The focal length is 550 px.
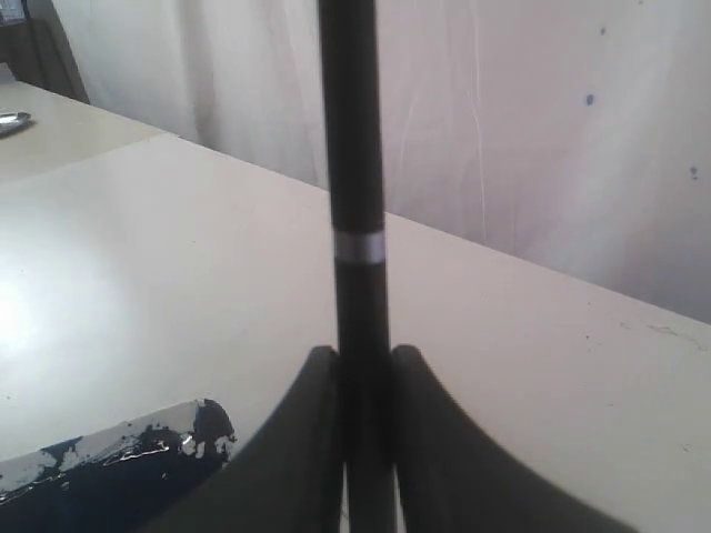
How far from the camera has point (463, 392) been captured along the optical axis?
1.397 ft

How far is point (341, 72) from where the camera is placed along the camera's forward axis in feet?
0.289

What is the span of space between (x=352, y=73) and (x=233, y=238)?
63.5 cm

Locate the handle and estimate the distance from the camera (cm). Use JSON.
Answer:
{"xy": [358, 168], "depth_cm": 9.2}

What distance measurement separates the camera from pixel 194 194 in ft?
2.810

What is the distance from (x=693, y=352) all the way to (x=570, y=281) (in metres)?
0.132

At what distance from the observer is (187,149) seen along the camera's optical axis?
3.556 feet

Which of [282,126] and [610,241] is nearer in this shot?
[610,241]

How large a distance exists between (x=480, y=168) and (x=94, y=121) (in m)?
1.067

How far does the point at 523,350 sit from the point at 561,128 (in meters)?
0.252

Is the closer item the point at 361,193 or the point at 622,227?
the point at 361,193

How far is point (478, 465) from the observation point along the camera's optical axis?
7.2 cm

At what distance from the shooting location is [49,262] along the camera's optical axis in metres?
0.691

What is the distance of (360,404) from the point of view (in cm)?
10.3

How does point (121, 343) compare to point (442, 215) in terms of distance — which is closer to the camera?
point (121, 343)

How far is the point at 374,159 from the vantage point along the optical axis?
93 mm

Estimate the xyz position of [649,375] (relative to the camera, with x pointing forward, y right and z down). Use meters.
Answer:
(0.423, 0.225, 0.103)

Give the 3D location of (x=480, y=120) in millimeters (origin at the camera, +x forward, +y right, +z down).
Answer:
(657, 151, -145)
